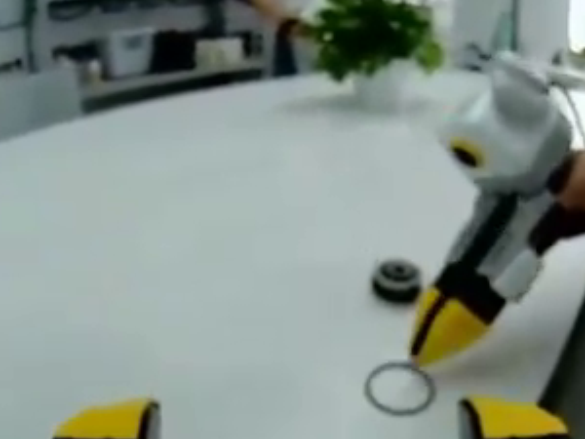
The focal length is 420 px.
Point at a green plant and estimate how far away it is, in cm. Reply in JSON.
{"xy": [361, 32], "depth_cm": 88.0}
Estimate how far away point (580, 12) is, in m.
3.761
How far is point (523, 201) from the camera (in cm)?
23.5
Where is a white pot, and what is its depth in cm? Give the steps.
Pixel: (379, 92)
Edge pixels: (353, 86), (406, 86)
Apparent size = 406 − 353 = 53 px
Physical size ≈ 13.0 cm
Distance from the camera = focal length × physical size ÷ apparent size = 420 × 13.0 ÷ 53 = 103.0 cm
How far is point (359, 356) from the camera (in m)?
0.274
